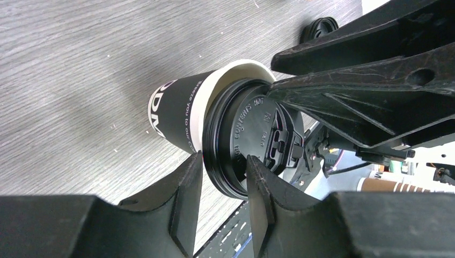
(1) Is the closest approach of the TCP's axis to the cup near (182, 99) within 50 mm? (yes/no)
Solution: Yes
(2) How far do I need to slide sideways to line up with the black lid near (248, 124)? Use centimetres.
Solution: That's 1.6 cm right.
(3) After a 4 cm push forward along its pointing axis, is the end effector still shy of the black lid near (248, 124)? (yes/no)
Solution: No
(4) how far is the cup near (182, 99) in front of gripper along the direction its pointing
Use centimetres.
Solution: Still 4.1 cm.
